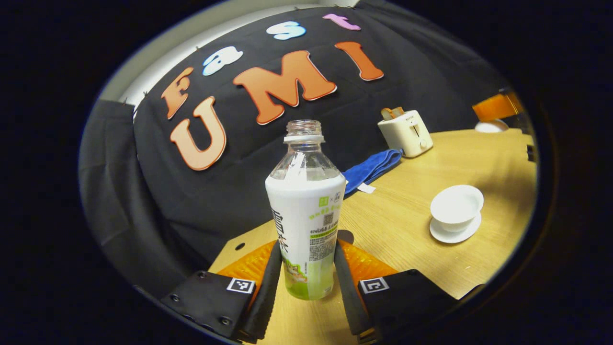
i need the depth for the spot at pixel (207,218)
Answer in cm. 62.6cm
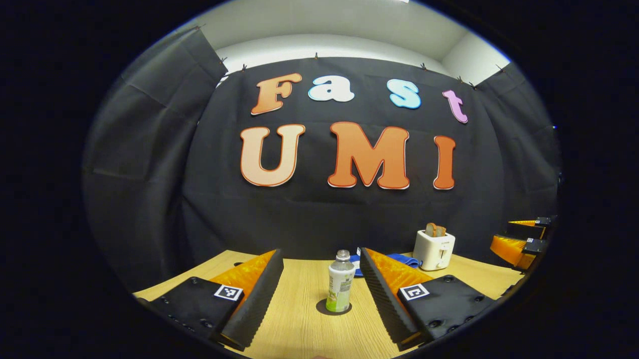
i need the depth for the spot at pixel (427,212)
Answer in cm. 63.3cm
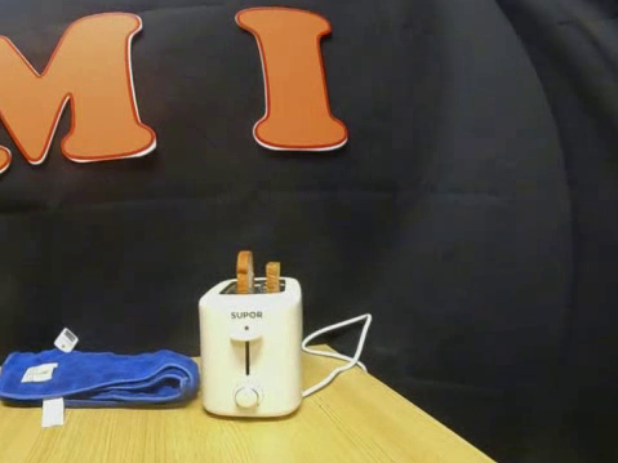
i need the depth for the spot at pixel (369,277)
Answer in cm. 70.2cm
